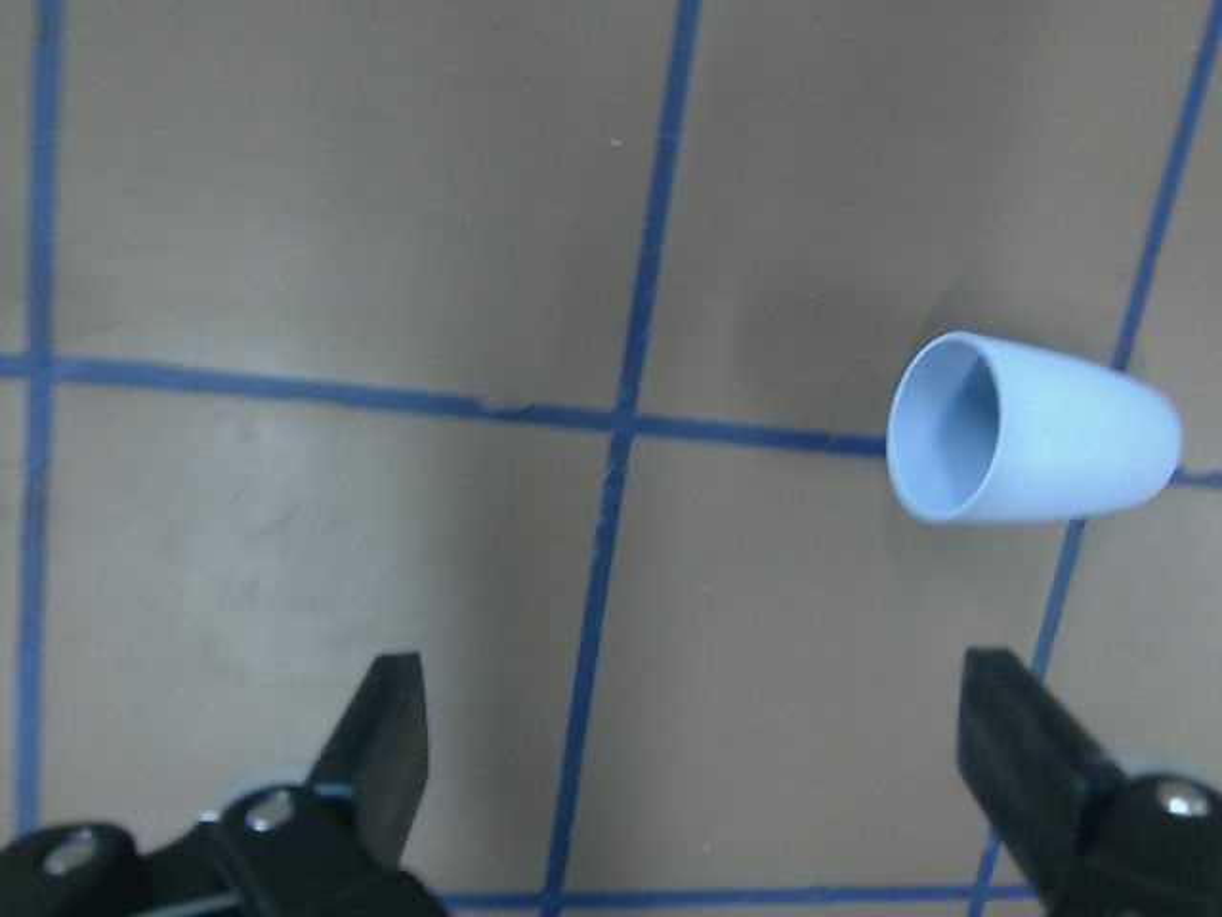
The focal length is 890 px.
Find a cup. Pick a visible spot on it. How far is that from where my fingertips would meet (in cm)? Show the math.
Where the fingertips would meet: at (690, 672), depth ≈ 15.9 cm
Cup: at (1007, 430), depth ≈ 34.7 cm
Ahead = object depth - fingertip depth = 34.7 - 15.9 = 18.8 cm
Right of the fingertips ≈ 13.6 cm
Down from the fingertips ≈ -4.8 cm
Straight-line distance = sqrt(ahead^2 + right^2 + down^2) = sqrt(18.8^2 + 13.6^2 + (-4.8)^2) = 23.7 cm
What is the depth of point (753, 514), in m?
0.420
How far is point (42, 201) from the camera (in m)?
0.342
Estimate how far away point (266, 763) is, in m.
0.408
